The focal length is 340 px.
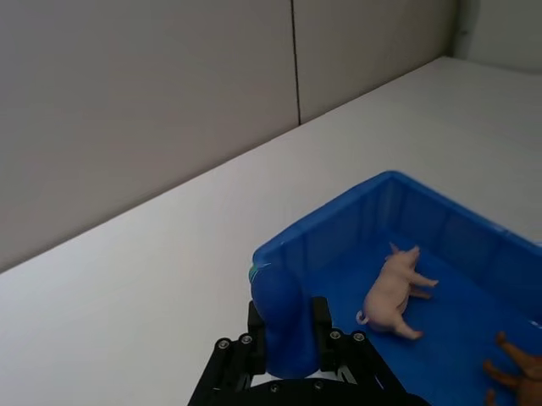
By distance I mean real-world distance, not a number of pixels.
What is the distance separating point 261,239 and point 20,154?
0.271 m

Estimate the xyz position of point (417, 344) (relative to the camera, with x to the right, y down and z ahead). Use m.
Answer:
(0.119, 0.120, 0.270)

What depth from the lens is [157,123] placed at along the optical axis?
0.422 m

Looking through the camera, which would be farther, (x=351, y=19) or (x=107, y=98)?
(x=351, y=19)

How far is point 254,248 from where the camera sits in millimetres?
374

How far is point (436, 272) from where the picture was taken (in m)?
0.319

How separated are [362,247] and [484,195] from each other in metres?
0.175

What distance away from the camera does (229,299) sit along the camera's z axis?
32.7cm

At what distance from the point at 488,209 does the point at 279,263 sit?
0.263 meters

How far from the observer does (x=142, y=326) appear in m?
0.312

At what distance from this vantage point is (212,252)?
37.4 cm

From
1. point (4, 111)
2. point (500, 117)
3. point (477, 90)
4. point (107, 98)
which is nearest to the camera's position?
point (4, 111)

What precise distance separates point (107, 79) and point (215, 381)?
34.7cm

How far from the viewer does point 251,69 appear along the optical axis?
18.41 inches

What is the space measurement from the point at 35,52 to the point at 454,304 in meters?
0.454

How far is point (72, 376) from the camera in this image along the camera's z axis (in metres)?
0.282

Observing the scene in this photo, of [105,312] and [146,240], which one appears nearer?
[105,312]

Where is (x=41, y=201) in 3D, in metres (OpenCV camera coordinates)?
(-0.267, 0.004, 0.382)

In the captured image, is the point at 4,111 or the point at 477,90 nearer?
the point at 4,111

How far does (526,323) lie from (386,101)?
0.437 meters

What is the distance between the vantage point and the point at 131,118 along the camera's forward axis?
15.77 inches

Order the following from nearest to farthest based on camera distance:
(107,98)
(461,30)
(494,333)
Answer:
(494,333) → (107,98) → (461,30)

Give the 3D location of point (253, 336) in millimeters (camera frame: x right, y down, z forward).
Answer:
(-9, 64, 154)
